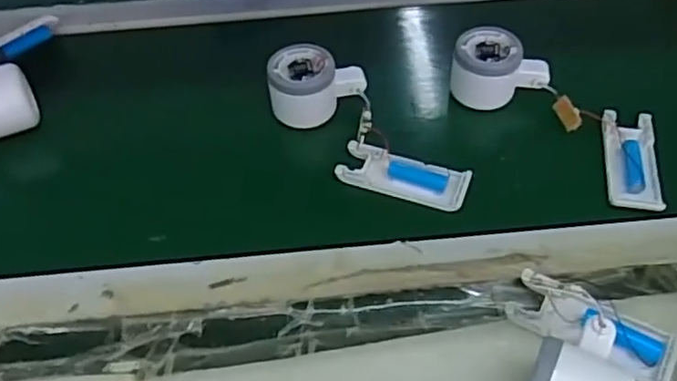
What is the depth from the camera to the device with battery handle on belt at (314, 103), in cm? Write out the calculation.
Edge pixels: (278, 49), (452, 212)
True size across the view: about 20.0 cm
Apparent size = sqrt((452 - 278)^2 + (212 - 49)^2) = 238 px
Focal length: about 650 px
Distance from the camera = focal length * true size / apparent size = 650 * 20.0 / 238 = 54.6 cm
